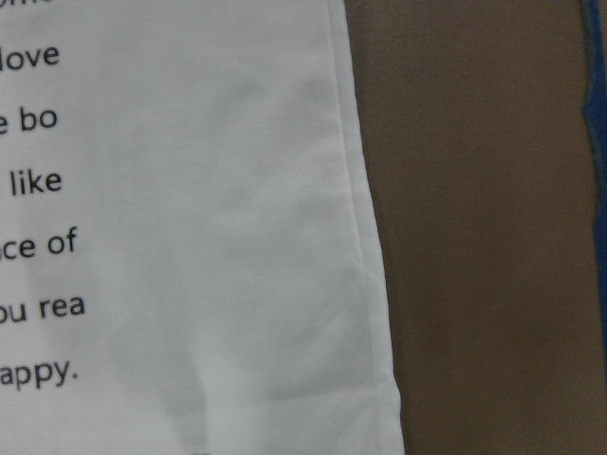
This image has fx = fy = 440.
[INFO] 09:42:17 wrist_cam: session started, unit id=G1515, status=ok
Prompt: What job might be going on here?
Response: No action is visible, but it may involve handling or laying out the white printed fabric on the brown surface.

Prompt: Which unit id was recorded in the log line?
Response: The log line gives the unit id as G1515.

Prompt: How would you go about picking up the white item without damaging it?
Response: Pinch it gently along its hemmed edge and lift slowly so it doesn't snag or crease.

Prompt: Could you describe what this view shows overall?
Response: A white piece of fabric with dark printed text covers the left side of the view, with only the ends of the text lines visible. Its hemmed edge runs down the middle, next to a plain brown surface. A strip of blue shows along the far right edge.

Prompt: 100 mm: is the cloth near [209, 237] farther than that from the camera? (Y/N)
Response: Y

